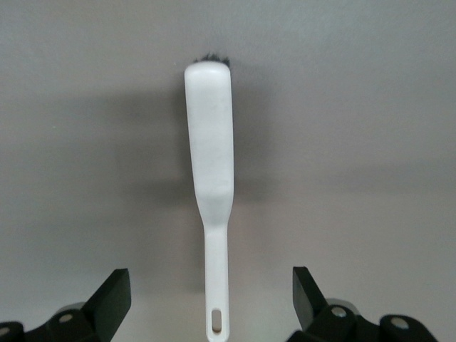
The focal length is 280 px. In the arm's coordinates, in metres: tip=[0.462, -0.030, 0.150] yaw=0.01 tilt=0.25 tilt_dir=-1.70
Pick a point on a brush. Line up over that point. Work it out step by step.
Brush: at (208, 78)
Going straight down, the gripper lands at: (220, 196)
Error right in the image ≈ -0.007 m
Error up in the image ≈ 0.106 m
Image right, in the arm's axes = (cos(yaw), sin(yaw)) = (cos(0.01), sin(0.01)) = (1.000, 0.010)
Image up, in the arm's axes = (-sin(yaw), cos(yaw)) = (-0.010, 1.000)
Move = error right * image right + error up * image up = -0.007 * (1.000, 0.010) + 0.106 * (-0.010, 1.000) = (-0.008, 0.106) m
New position = tip + move = (0.462, -0.030) + (-0.008, 0.106) = (0.454, 0.076) m
Distance to move = sqrt((-0.008)^2 + 0.106^2) = 0.106 m
Already lined up (within 0.02 m)? 0.106 >= 0.02, so no
